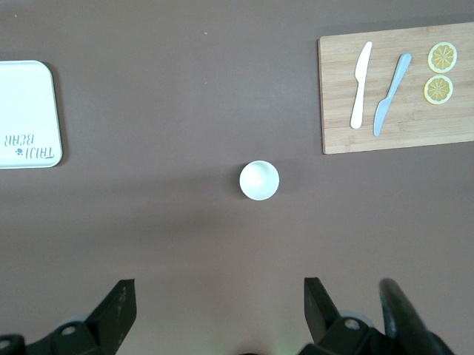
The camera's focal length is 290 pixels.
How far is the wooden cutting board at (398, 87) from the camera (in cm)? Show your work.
True size ≈ 23.7 cm
Endpoints: (393, 30), (404, 146)
Apparent size = √((404 - 393)² + (146 - 30)²) = 117 px
Depth = focal length · true size / apparent size = 290 · 23.7 / 117 = 58.7 cm
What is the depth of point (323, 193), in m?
0.64
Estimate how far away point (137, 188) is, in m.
0.63
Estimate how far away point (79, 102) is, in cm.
60.1
